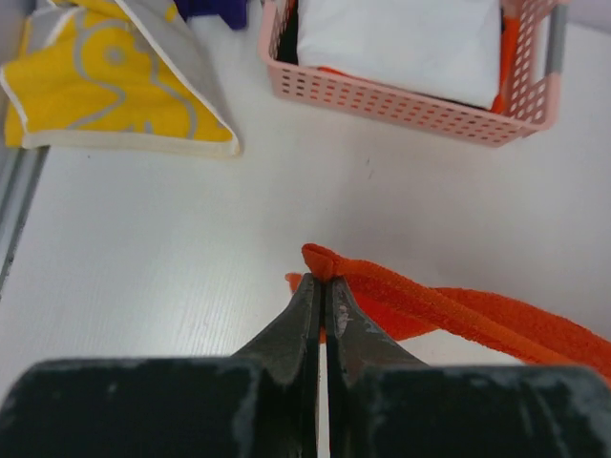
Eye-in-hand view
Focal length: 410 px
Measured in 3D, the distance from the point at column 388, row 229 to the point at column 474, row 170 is 12.5 cm.
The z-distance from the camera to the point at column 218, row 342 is 41.6 cm.
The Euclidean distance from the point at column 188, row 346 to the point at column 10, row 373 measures 16.3 cm.
